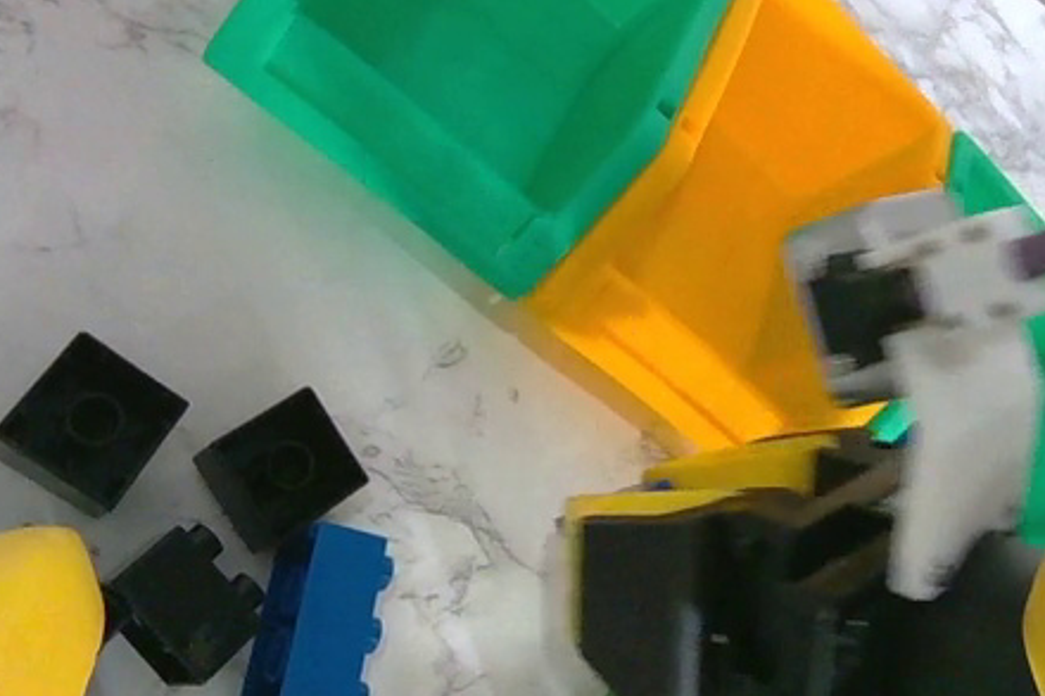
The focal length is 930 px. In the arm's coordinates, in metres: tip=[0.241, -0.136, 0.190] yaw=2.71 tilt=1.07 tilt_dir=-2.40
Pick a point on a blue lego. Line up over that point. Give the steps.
Blue lego: at (321, 628)
Going straight down, the gripper lands at: (169, 644)
Error right in the image ≈ 0.036 m
Error up in the image ≈ 0.006 m
Image right, in the arm's axes = (cos(yaw), sin(yaw)) = (cos(2.71), sin(2.71)) = (-0.908, 0.418)
Image up, in the arm's axes = (-sin(yaw), cos(yaw)) = (-0.418, -0.908)
Move = error right × image right + error up × image up = 0.036 × (-0.908, 0.418) + 0.006 × (-0.418, -0.908) = (-0.035, 0.010) m
Goal = tip + move = (0.241, -0.136) + (-0.035, 0.010) = (0.206, -0.126) m
Distance to move = √((-0.035)² + 0.010²) = 0.036 m
Already lined up (within 0.02 m)? 0.036 ≥ 0.02, so no
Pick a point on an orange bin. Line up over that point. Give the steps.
Orange bin: at (801, 124)
Going straight down, the gripper lands at: (169, 644)
Error right in the image ≈ 0.229 m
Error up in the image ≈ 0.229 m
Image right, in the arm's axes = (cos(yaw), sin(yaw)) = (cos(2.71), sin(2.71)) = (-0.908, 0.418)
Image up, in the arm's axes = (-sin(yaw), cos(yaw)) = (-0.418, -0.908)
Move = error right × image right + error up × image up = 0.229 × (-0.908, 0.418) + 0.229 × (-0.418, -0.908) = (-0.304, -0.112) m
Goal = tip + move = (0.241, -0.136) + (-0.304, -0.112) = (-0.063, -0.248) m
Distance to move = √((-0.304)² + (-0.112)²) = 0.324 m
Already lined up (within 0.02 m)? 0.324 ≥ 0.02, so no
